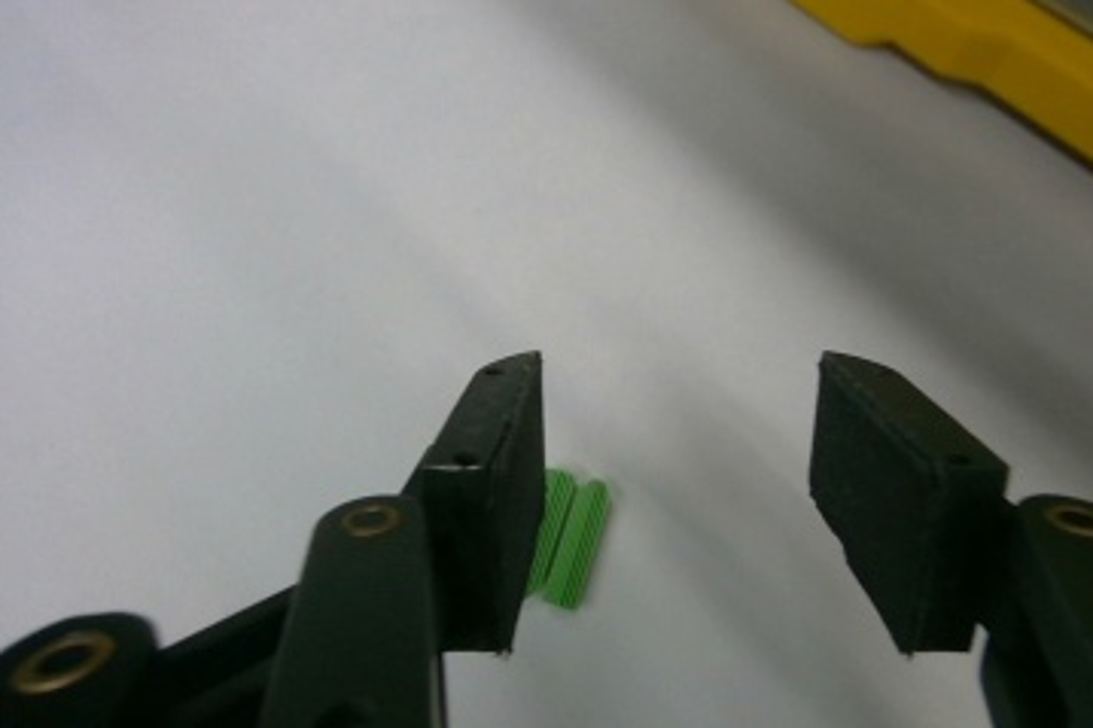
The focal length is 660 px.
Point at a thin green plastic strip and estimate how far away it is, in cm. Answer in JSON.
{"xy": [586, 522], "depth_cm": 13.4}
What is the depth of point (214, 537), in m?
0.136
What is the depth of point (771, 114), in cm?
16.7
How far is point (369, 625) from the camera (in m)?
0.053
